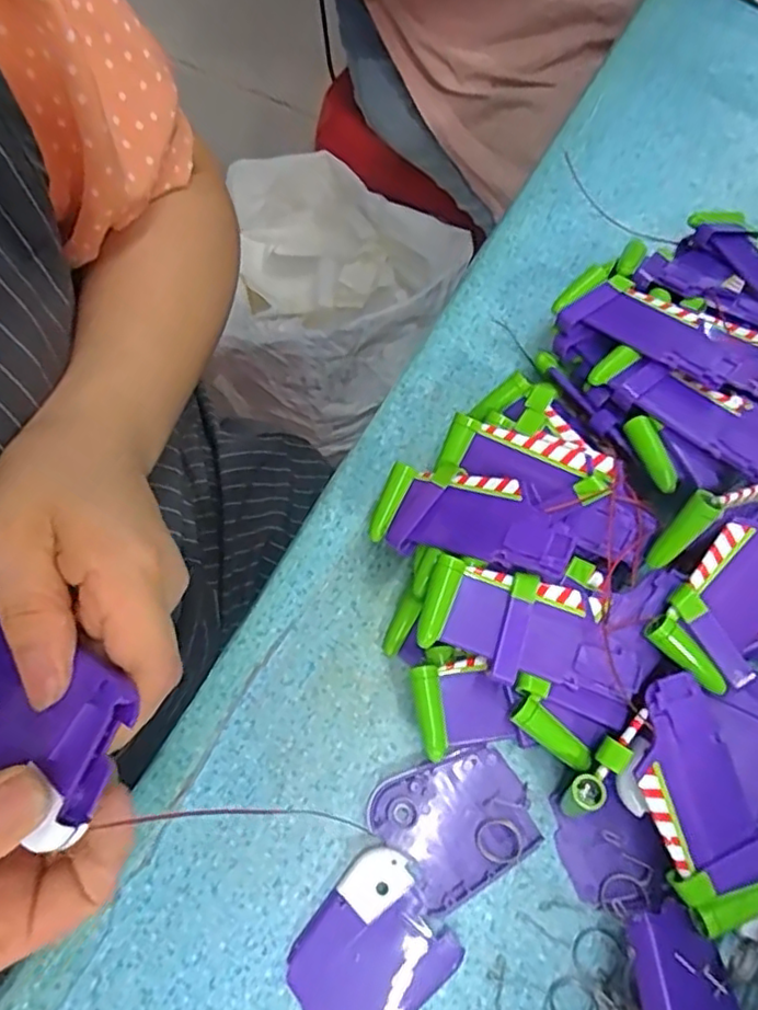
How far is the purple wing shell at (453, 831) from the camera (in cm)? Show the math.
Endpoints: (384, 845), (506, 762)
Physical span ≈ 6.1 cm
Span in the image = √((506 - 384)² + (845 - 762)²) = 148 px
Focal length ≈ 670 px
Distance from the camera = focal length · physical span / span in the image = 670 · 6.1 / 148 = 27.6 cm
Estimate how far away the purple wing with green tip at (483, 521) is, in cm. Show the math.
Endpoints: (374, 507), (573, 542)
Physical span ≈ 8.7 cm
Span in the image = √((573 - 374)² + (542 - 507)²) = 202 px
Distance from the camera = focal length · physical span / span in the image = 670 · 8.7 / 202 = 28.9 cm
